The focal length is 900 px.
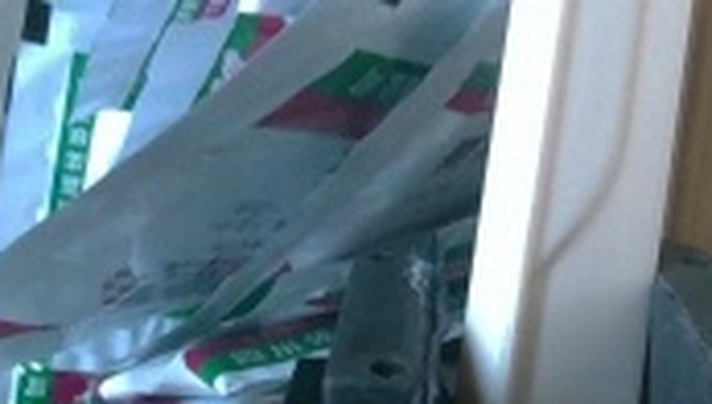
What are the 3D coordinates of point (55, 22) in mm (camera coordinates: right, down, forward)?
(-62, -37, 197)

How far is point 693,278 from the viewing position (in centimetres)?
8.5

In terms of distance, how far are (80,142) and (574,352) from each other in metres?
0.133

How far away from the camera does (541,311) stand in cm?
7.7

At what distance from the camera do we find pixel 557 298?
78mm

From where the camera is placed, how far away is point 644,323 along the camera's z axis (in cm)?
8.3

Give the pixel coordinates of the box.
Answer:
(565, 204)

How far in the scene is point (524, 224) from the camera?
0.077m

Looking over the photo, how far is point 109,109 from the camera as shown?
180 mm

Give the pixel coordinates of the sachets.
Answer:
(257,142)

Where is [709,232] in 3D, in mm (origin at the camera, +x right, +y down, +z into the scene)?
(54, 5, 131)

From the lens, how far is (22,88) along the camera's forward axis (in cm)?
19.4

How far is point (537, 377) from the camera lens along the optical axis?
0.253 ft
